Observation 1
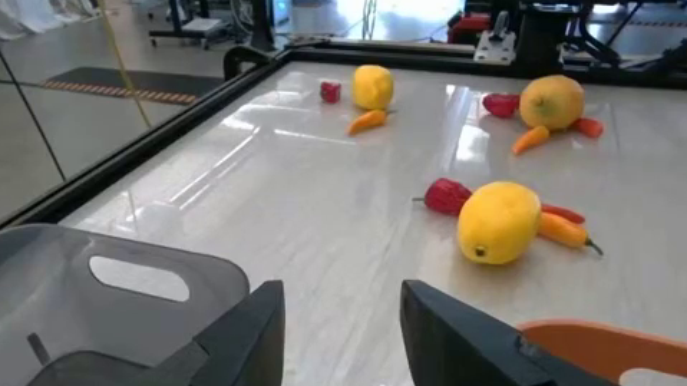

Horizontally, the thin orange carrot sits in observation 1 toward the right.
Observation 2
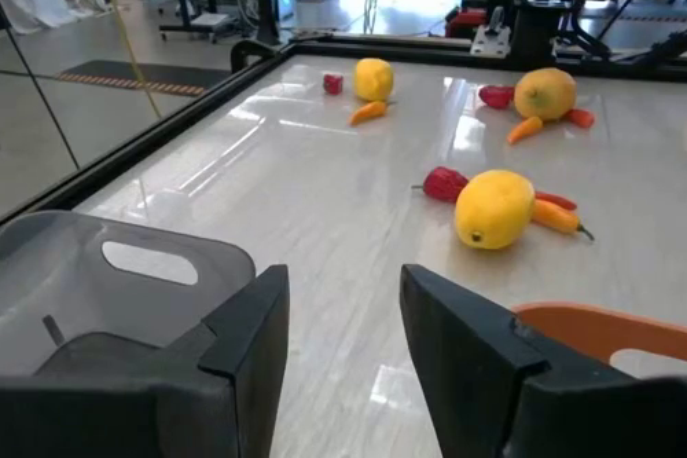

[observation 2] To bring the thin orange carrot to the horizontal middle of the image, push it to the left.
